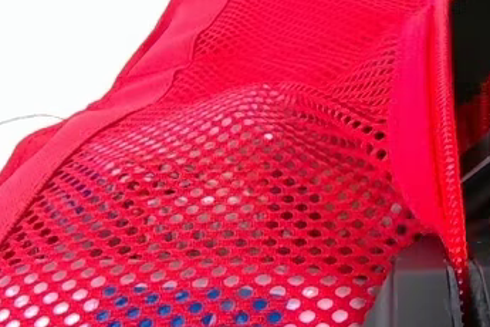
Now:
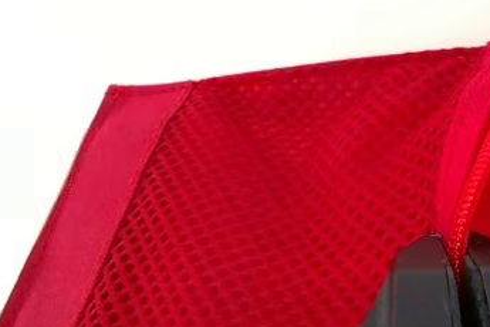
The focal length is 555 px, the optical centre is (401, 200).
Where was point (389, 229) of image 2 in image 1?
[342, 75]
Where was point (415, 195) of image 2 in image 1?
[362, 60]
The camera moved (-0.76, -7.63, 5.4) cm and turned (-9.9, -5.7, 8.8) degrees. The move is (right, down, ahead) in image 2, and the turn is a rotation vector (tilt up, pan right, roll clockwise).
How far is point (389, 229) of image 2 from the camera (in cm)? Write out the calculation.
In image 1: (342, 75)
Lens distortion: small
With the camera's turn undone = (342, 75) rotated by (9.9, 5.7, -8.8) degrees = (369, -22)
Disparity in y = -22 − 229 = -251 px
Pixels from centre = -22 − 200 = -222 px
Depth = (focal length × move down − pixels from centre × move ahead) ÷ disparity = (555 × (-7.63) − (-222) × 5.4) ÷ (-251) = (-4234.65 − (-1198.8)) ÷ (-251) = -3035.85 ÷ (-251) = 12.1 cm
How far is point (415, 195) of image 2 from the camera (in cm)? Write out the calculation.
In image 1: (362, 60)
Lens distortion: small
With the camera's turn undone = (362, 60) rotated by (9.9, 5.7, -8.8) degrees = (387, -43)
Disparity in y = -43 − 195 = -238 px
Pixels from centre = -43 − 200 = -243 px
Depth = (focal length × move down − pixels from centre × move ahead) ÷ disparity = (555 × (-7.63) − (-243) × 5.4) ÷ (-238) = (-4234.65 − (-1312.2)) ÷ (-238) = -2922.45 ÷ (-238) = 12.3 cm
